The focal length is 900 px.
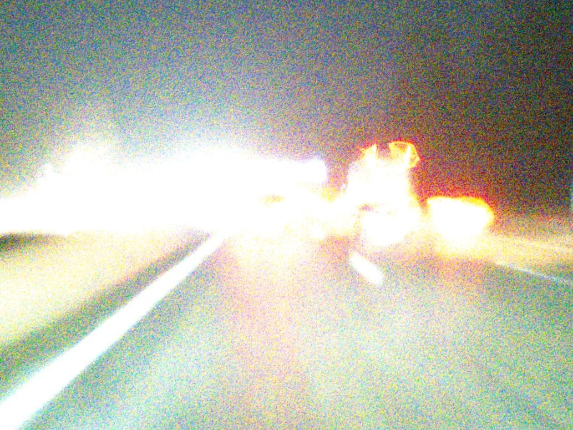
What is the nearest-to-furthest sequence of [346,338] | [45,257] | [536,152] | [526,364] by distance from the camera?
[526,364]
[346,338]
[45,257]
[536,152]

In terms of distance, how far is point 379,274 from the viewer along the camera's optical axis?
1785 cm

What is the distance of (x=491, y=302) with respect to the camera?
13.5m

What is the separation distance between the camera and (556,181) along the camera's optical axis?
40.5 m

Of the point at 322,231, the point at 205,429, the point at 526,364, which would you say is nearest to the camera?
the point at 205,429

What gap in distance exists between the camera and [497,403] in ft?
22.3

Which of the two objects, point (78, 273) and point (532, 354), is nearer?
point (532, 354)

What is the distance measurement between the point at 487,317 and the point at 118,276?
7046 millimetres

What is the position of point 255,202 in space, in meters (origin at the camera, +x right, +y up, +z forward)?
(-0.99, 0.38, 28.72)

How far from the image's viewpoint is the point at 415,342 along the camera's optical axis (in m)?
9.64

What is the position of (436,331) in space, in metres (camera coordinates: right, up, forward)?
(1.73, -1.28, 10.37)

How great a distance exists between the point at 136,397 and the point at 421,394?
222 cm

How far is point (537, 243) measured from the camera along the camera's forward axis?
40663 mm

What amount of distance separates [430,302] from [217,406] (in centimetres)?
767

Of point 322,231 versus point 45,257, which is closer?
point 45,257

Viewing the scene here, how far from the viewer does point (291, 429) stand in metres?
6.13

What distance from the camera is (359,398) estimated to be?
7.04m

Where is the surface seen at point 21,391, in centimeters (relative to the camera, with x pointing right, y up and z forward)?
(-201, -128, 685)

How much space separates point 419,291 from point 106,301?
16.7ft

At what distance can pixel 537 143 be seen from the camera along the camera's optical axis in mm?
40657

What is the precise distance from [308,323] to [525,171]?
104ft

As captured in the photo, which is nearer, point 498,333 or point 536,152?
point 498,333

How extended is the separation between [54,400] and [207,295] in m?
6.85
